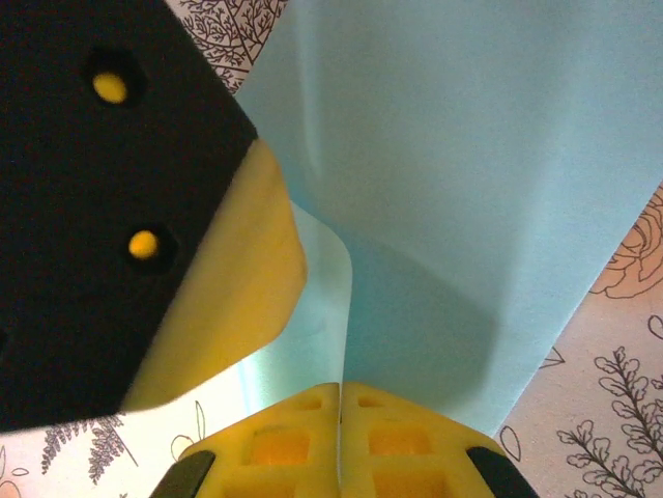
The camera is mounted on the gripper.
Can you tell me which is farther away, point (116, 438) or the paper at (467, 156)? point (116, 438)
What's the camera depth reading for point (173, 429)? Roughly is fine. 4 inches
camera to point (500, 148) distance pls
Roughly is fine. 4 inches
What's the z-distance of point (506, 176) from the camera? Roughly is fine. 3 inches
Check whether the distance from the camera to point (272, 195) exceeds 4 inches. no
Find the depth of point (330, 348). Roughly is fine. 4 inches
